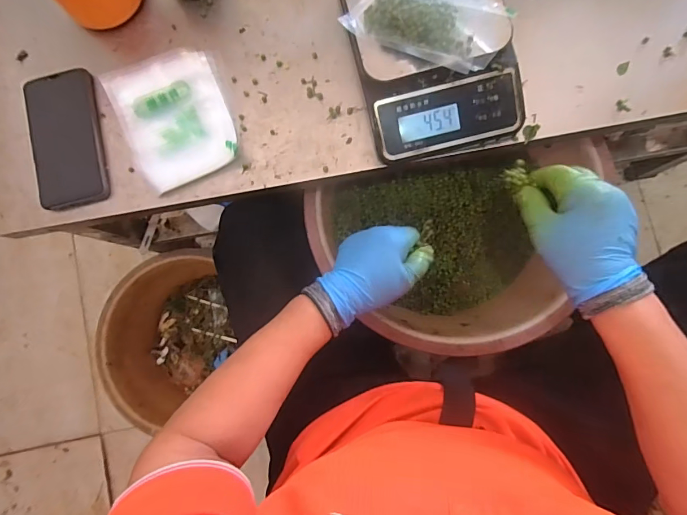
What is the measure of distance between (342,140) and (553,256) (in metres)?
0.238

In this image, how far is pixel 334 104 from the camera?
452 mm

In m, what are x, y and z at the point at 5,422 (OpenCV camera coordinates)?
(-0.773, 0.378, 0.952)

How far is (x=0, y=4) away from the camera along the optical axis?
49.8cm

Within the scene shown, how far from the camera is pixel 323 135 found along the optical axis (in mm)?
450

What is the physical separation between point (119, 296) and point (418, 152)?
646 millimetres

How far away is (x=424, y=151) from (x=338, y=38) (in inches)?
6.38

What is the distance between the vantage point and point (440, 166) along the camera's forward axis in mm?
571

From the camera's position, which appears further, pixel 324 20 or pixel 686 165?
pixel 686 165

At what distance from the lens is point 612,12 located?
44.9 cm

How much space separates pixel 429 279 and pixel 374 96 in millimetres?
291

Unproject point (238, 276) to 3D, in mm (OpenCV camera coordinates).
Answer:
(-132, 24, 521)

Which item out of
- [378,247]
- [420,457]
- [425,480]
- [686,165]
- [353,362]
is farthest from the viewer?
[686,165]

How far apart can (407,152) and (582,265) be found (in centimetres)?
19.4

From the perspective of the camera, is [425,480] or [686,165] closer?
[425,480]

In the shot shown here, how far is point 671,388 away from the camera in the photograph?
0.310 meters

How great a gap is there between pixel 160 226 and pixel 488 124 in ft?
1.756

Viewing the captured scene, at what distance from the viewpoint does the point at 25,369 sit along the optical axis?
3.133 ft

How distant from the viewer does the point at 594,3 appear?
45.5cm

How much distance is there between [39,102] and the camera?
1.565 feet

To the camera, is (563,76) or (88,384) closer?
(563,76)

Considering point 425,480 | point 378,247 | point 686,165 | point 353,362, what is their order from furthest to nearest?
point 686,165
point 353,362
point 378,247
point 425,480

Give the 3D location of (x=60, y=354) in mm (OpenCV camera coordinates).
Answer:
(-652, 224, 960)
